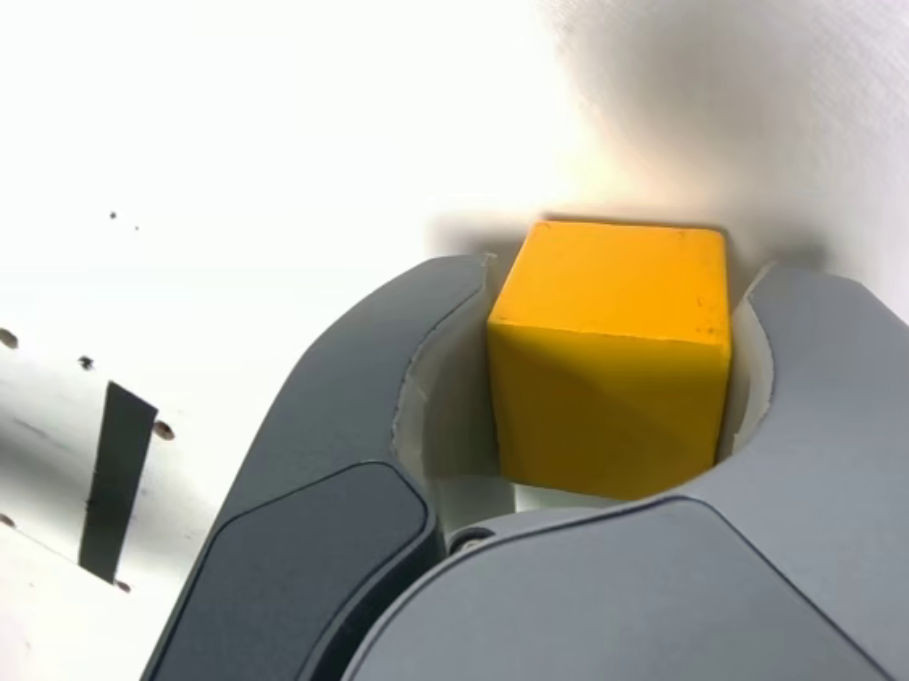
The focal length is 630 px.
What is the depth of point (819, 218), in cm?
12.9
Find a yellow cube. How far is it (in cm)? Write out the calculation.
Position in the image: (609, 357)
Endpoints: (488, 359), (730, 359)
Size in pixels = 730 - 488 = 242 px
Actual size ≈ 4.0 cm
Distance = focal length × actual size / size in pixels = 630 × 4.0 / 242 = 10.4 cm
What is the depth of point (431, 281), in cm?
11.0
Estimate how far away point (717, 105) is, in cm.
12.3
